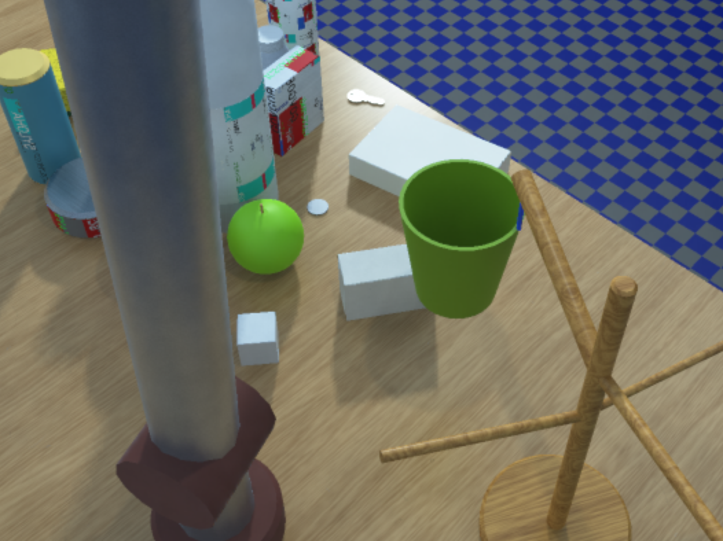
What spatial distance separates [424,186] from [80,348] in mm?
349

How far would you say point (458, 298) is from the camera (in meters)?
0.679

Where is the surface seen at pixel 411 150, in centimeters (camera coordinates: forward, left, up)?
(94.7, -5.0, 12.1)

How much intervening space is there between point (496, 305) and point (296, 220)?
0.197 m

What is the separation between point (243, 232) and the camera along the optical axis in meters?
0.844

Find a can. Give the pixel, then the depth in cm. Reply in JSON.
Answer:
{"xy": [35, 111], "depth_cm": 89.0}

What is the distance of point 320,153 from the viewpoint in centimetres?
98.9

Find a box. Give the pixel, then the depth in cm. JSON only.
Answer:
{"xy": [293, 98], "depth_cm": 95.1}

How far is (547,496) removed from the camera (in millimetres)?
721

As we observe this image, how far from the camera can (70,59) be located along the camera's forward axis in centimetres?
35.2

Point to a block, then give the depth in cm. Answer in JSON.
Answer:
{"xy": [257, 338], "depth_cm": 80.1}

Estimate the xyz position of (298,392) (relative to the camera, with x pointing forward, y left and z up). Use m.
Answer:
(0.804, 0.052, -0.101)

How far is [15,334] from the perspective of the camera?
0.850 meters

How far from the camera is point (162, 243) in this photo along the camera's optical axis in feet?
1.404

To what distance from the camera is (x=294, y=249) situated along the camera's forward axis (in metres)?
0.856
